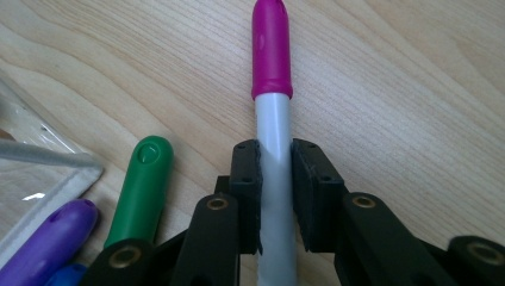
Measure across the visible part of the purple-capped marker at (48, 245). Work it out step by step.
True size ≈ 1.6 cm
Opposite edges: (34, 232), (66, 262)
Size in the image = √((66 − 34)² + (262 − 232)²) = 44 px
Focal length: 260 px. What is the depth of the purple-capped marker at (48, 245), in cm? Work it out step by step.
Distance = focal length × true size ÷ size in the image = 260 × 1.6 ÷ 44 = 9.5 cm
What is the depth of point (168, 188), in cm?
11.3
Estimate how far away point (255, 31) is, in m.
0.094
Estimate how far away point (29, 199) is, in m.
0.112
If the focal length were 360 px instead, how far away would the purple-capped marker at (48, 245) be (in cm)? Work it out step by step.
Distance = focal length × true size ÷ size in the image = 360 × 1.6 ÷ 44 = 13.1 cm
